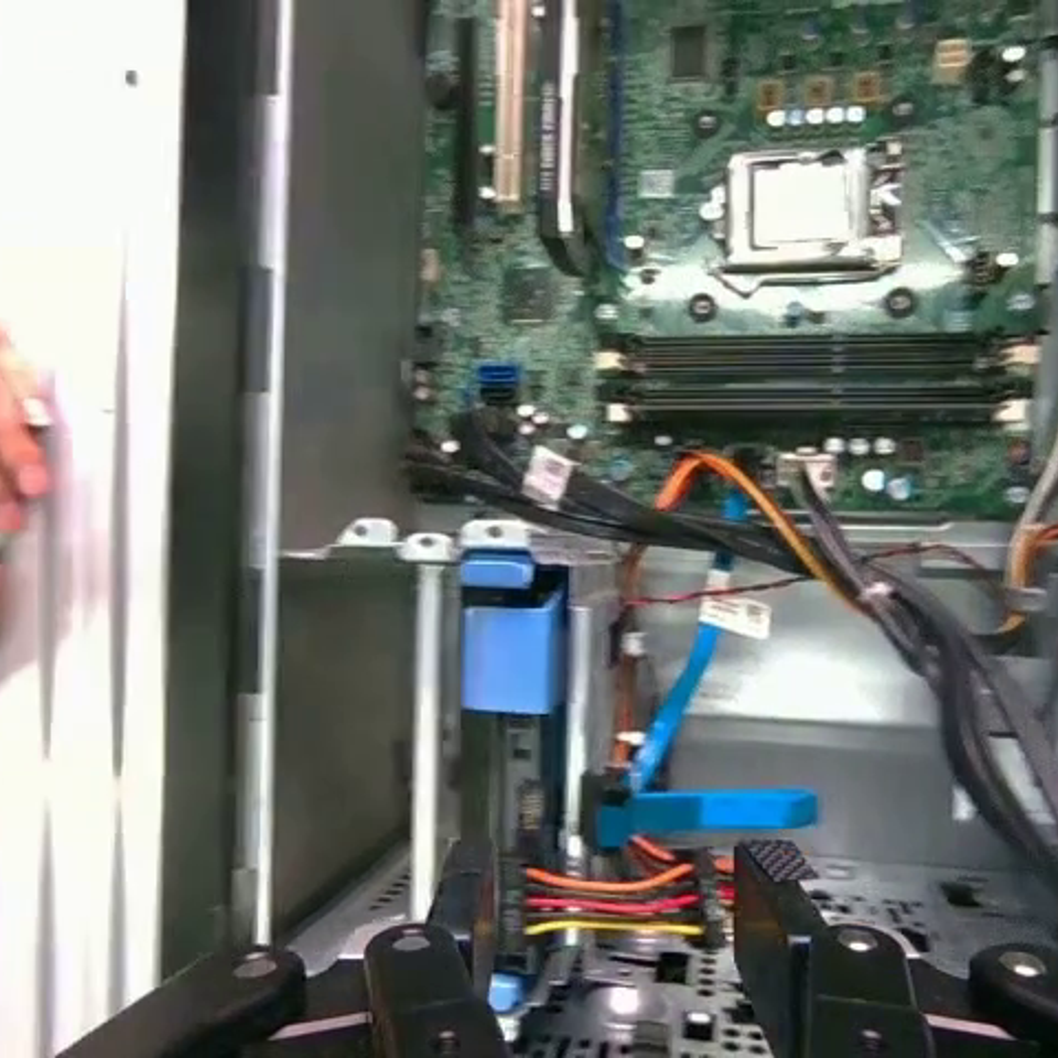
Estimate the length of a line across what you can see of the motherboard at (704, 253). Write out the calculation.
Physical size ≈ 24.3 cm
Endpoints: (424, 248), (1034, 260)
Size in the image = √((1034 − 424)² + (260 − 248)²) = 610 px
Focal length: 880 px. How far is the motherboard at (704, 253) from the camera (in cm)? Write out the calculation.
Depth = focal length × physical size ÷ size in the image = 880 × 24.3 ÷ 610 = 35.1 cm
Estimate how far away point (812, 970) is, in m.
0.10
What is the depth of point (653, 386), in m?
0.35
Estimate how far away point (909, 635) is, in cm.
27.8
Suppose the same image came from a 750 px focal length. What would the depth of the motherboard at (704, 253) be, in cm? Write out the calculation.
Depth = focal length × physical size ÷ size in the image = 750 × 24.3 ÷ 610 = 29.9 cm
